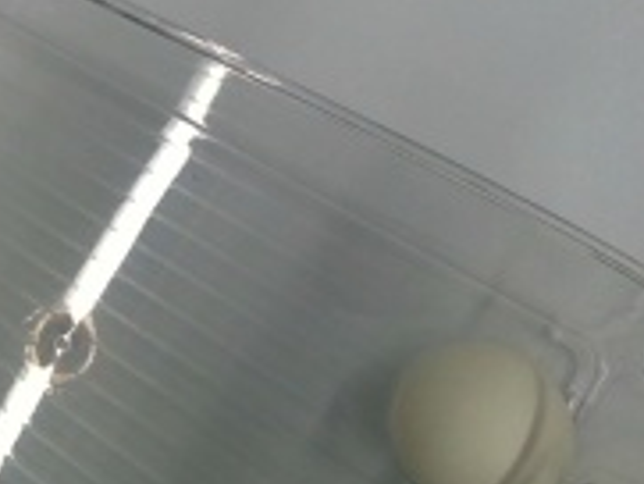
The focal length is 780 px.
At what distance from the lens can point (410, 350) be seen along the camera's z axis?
0.727 feet

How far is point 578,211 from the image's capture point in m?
0.225

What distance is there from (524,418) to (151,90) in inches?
5.58

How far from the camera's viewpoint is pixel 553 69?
0.754 feet

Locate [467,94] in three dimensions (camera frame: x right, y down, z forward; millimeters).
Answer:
(41, -43, 231)

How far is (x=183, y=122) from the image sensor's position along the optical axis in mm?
234

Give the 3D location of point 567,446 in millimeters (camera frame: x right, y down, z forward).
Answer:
(53, 45, 185)

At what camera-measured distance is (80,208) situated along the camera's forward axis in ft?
0.765

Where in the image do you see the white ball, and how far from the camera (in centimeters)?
[482, 428], 17.7 centimeters

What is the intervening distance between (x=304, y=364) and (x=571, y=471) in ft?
0.241

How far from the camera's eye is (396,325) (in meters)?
0.223

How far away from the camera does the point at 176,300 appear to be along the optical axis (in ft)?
0.747

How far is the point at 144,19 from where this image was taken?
241mm

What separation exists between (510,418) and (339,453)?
59 millimetres
